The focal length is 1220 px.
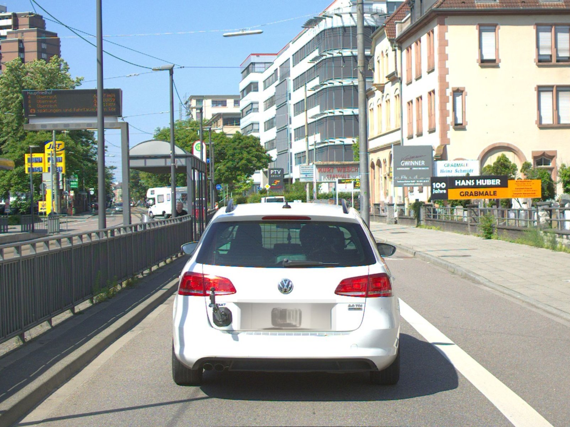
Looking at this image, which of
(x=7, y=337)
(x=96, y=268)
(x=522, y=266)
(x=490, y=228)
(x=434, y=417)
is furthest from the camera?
(x=490, y=228)

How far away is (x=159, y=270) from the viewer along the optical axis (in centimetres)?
2260

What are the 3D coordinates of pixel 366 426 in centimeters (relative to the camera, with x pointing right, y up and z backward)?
(53, -139, -801)

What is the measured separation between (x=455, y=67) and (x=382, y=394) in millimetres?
58176

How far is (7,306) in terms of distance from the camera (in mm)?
10823

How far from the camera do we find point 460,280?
21.9 meters

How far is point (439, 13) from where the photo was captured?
2610 inches

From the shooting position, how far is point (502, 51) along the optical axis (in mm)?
65720

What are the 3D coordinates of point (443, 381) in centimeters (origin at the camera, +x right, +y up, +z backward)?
(130, -137, -999)

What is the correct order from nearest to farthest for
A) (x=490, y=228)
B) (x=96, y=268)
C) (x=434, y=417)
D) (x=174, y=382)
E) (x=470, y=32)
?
(x=434, y=417) < (x=174, y=382) < (x=96, y=268) < (x=490, y=228) < (x=470, y=32)

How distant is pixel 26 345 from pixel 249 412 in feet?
12.4

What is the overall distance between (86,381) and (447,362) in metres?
3.32

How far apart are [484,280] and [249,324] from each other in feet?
46.4

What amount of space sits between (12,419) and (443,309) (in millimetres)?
9394

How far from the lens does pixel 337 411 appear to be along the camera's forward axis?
8511 mm

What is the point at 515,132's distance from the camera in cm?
6627

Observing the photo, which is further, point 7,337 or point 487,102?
point 487,102

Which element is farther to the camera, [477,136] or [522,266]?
[477,136]

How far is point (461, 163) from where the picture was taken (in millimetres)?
55262

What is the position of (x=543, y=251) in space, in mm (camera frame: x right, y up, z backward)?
(6091, -890, -28735)

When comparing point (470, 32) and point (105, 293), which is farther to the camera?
point (470, 32)

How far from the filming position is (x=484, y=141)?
66190 millimetres

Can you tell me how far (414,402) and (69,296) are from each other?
5960mm
